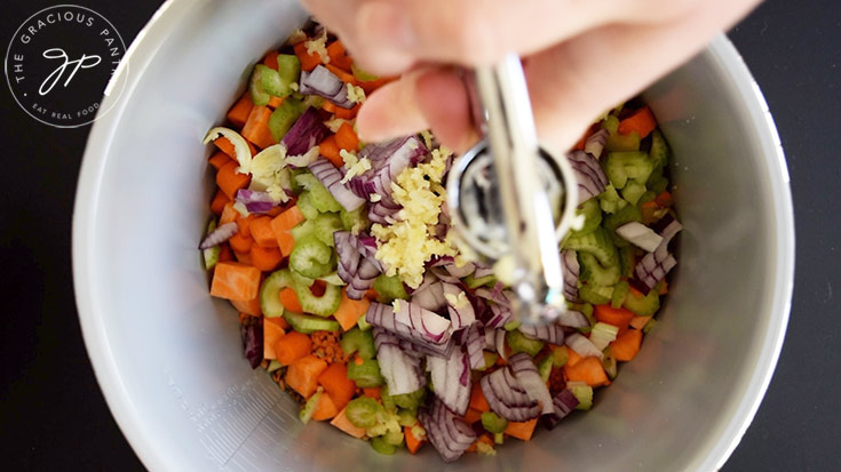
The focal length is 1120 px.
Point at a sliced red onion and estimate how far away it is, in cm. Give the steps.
Location: (397, 365)
Edges: (374, 329), (413, 391)
Size in the image = sqrt((413 - 374)^2 + (391 - 329)^2) = 73 px
Physical size ≈ 3.2 cm
Distance from the camera = focal length * physical size / size in the image = 1120 * 3.2 / 73 = 49.1 cm
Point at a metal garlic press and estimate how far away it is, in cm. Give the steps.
Location: (514, 192)
Edges: (491, 66), (537, 322)
Size in the image = sqrt((537 - 491)^2 + (322 - 66)^2) = 260 px
Physical size ≈ 7.5 cm
Distance from the camera = focal length * physical size / size in the image = 1120 * 7.5 / 260 = 32.3 cm
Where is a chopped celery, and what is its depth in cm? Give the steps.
Location: (594, 246)
Edges: (568, 237), (617, 254)
Size in the image = sqrt((617 - 568)^2 + (254 - 237)^2) = 52 px
Physical size ≈ 2.2 cm
Distance from the camera = focal length * physical size / size in the image = 1120 * 2.2 / 52 = 47.4 cm
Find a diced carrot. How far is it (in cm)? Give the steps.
Location: (285, 228)
Edges: (280, 253), (293, 206)
Size in the image = sqrt((293 - 280)^2 + (253 - 206)^2) = 49 px
Physical size ≈ 2.1 cm
Distance from the camera = focal length * physical size / size in the image = 1120 * 2.1 / 49 = 48.0 cm
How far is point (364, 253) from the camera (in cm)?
47.9
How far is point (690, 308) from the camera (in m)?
0.478
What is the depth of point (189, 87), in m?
0.453
